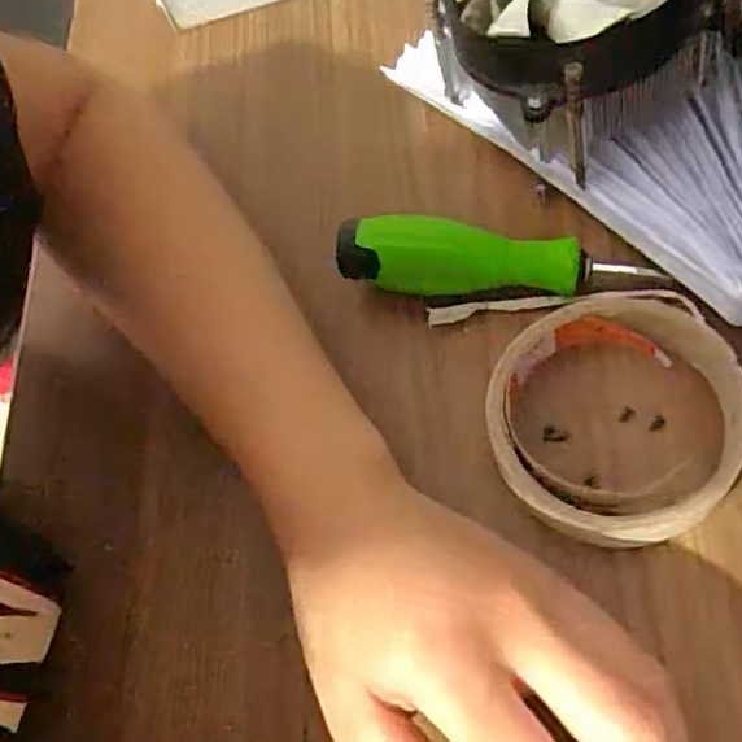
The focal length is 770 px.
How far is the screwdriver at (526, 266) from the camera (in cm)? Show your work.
Edges: (337, 230), (674, 283)
Real size parallel to the image plane ≈ 13.5 cm
Apparent size = √((674 − 337)² + (283 − 230)²) = 341 px
Depth = focal length × real size / apparent size = 770 × 13.5 / 341 = 30.5 cm
